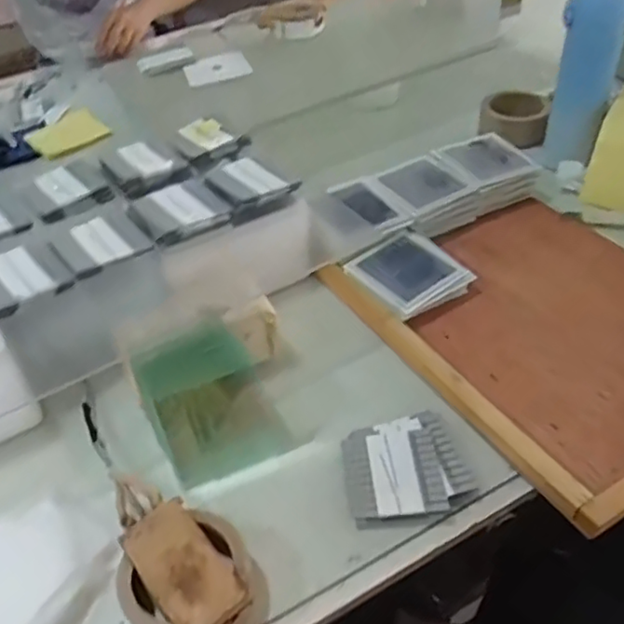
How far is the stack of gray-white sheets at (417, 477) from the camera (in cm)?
52.9
